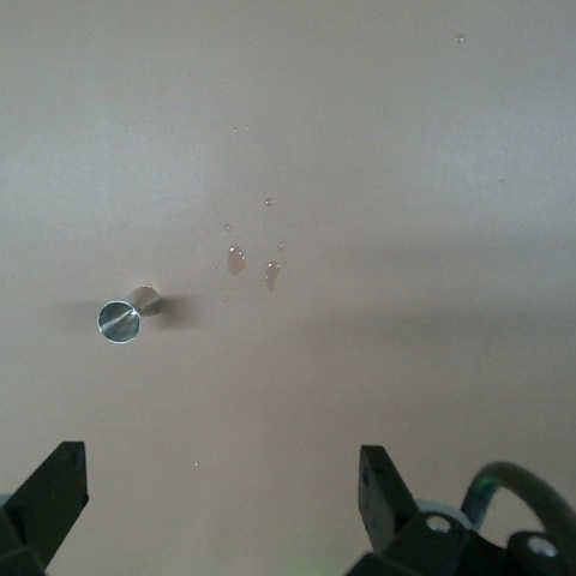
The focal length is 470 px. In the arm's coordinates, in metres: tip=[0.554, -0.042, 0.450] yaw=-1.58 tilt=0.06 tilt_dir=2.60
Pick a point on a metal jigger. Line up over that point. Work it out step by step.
Metal jigger: at (119, 321)
Where the gripper would land: (255, 291)
Gap right in the picture ≈ -0.152 m
Gap up in the picture ≈ -0.018 m
Picture right, in the arm's axes = (cos(yaw), sin(yaw)) = (cos(-1.58), sin(-1.58)) = (-0.009, -1.000)
Picture up, in the arm's axes = (-sin(yaw), cos(yaw)) = (1.000, -0.009)
Move = gap right · picture right + gap up · picture up = -0.152 · (-0.009, -1.000) + (-0.018) · (1.000, -0.009) = (-0.017, 0.152) m
Target = tip + move = (0.554, -0.042) + (-0.017, 0.152) = (0.537, 0.110) m
Distance to move = √((-0.017)² + 0.152²) = 0.153 m
Lined up already (within 0.02 m)? 0.153 ≥ 0.02, so no
